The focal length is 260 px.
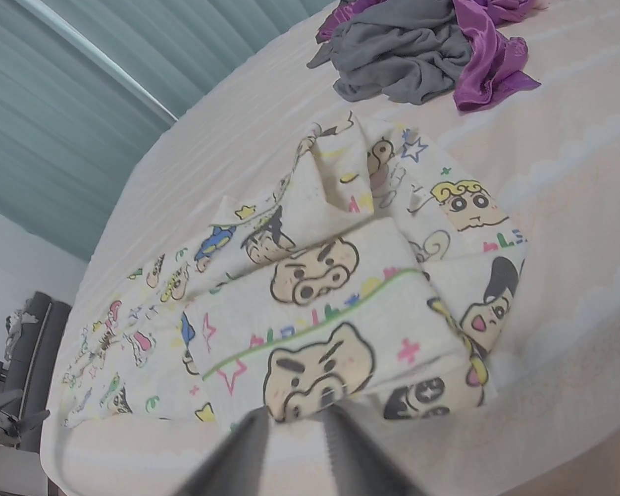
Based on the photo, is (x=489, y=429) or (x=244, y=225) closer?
(x=489, y=429)

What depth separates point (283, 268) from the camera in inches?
5.71

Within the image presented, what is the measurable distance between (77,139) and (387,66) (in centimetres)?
200.3

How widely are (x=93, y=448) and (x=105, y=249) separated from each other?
619mm

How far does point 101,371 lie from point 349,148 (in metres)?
0.39

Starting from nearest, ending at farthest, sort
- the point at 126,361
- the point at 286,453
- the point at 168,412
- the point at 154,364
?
the point at 286,453 → the point at 168,412 → the point at 154,364 → the point at 126,361

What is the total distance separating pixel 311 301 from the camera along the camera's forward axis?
123 mm

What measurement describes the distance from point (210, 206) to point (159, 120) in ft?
5.10

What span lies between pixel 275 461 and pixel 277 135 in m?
0.35

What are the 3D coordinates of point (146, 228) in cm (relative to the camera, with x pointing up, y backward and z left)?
(4.6, -45.4, 32.4)

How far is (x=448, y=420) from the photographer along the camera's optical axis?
0.09 meters

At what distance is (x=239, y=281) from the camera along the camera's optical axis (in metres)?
0.16

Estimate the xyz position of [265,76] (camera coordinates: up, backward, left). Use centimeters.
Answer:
(44.6, -59.7, 10.8)

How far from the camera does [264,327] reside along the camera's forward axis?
0.13m

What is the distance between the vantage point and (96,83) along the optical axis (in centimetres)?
109.3

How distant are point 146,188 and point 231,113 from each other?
35.7 cm

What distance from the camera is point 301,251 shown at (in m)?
0.15

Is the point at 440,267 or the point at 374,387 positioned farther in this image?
the point at 440,267

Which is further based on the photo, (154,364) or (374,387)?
(154,364)

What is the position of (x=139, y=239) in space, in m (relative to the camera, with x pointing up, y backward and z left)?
(0.025, -0.454, 0.344)

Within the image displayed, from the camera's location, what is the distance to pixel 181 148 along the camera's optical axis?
2.157 feet

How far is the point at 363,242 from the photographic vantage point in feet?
0.43

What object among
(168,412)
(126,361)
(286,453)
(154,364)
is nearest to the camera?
(286,453)
